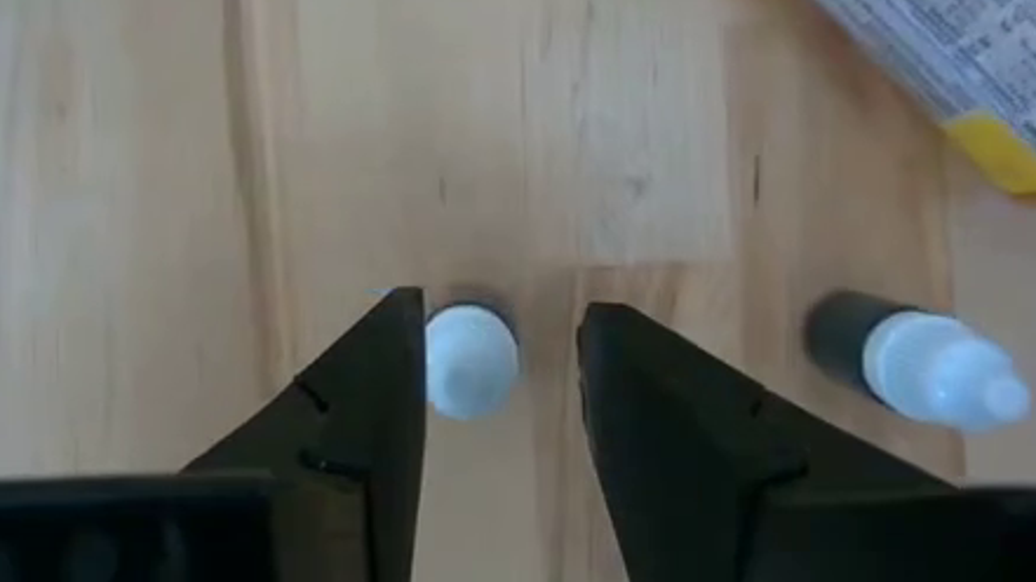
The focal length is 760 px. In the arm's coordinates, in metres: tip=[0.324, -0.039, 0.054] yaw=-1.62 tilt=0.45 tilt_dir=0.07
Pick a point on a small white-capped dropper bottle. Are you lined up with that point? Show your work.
Small white-capped dropper bottle: at (468, 357)
Going straight down, the gripper lands at: (503, 306)
Offset right in the picture ≈ -0.007 m
Offset up in the picture ≈ -0.007 m
Picture right, in the arm's axes = (cos(yaw), sin(yaw)) = (cos(-1.62), sin(-1.62)) = (-0.049, -0.999)
Picture up, in the arm's axes = (-sin(yaw), cos(yaw)) = (0.999, -0.049)
Move = offset right · picture right + offset up · picture up = -0.007 · (-0.049, -0.999) + (-0.007) · (0.999, -0.049) = (-0.007, 0.007) m
Target = tip + move = (0.324, -0.039) + (-0.007, 0.007) = (0.317, -0.032) m
Length of the move = √((-0.007)² + 0.007²) = 0.010 m
Lined up (within 0.02 m)? 0.010 < 0.02, so yes
